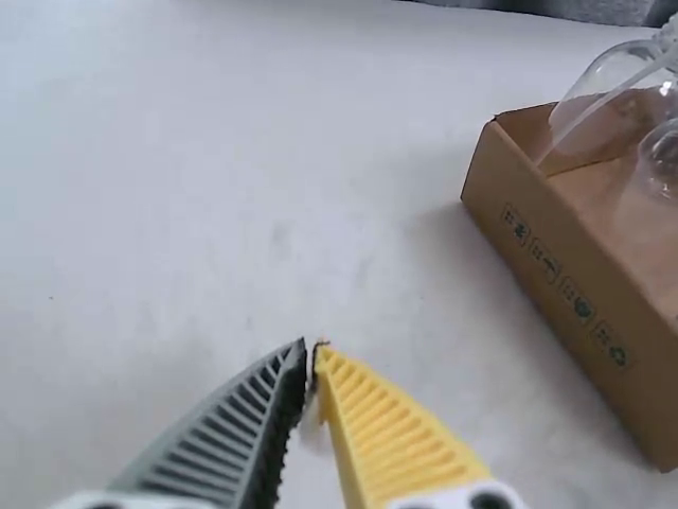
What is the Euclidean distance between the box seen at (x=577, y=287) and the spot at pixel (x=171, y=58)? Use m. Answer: About 0.283 m
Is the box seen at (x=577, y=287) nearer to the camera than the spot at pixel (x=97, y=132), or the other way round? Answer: The box seen at (x=577, y=287)
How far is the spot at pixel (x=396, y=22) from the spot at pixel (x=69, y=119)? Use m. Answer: About 0.236 m
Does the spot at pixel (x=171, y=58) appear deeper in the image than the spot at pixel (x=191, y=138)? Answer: Yes
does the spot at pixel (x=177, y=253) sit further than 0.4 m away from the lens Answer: No
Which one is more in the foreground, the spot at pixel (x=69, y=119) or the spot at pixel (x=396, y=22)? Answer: The spot at pixel (x=69, y=119)
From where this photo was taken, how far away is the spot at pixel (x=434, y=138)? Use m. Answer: About 0.283 m
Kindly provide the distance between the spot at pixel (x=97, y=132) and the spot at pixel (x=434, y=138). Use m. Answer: About 0.194 m
